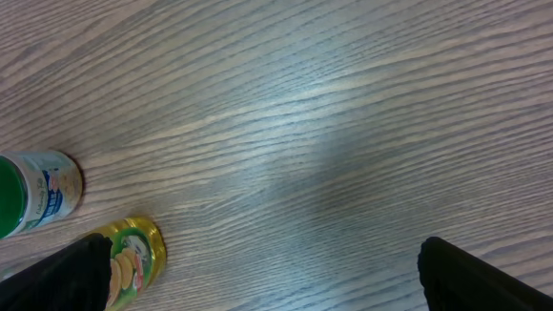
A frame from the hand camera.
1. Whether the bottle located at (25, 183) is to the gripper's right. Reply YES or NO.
NO.
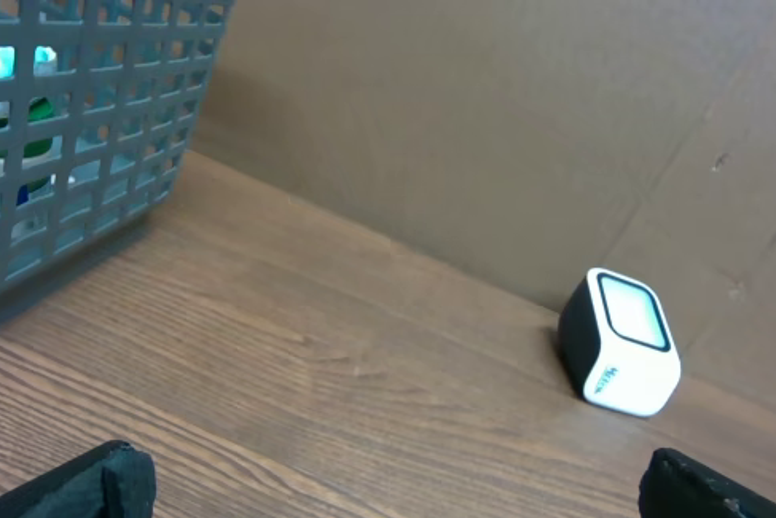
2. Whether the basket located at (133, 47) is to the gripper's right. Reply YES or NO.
NO.
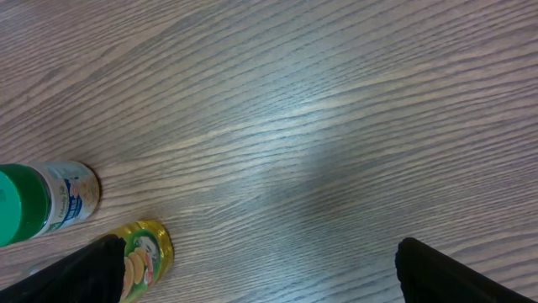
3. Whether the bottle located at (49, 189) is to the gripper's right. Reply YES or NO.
NO.
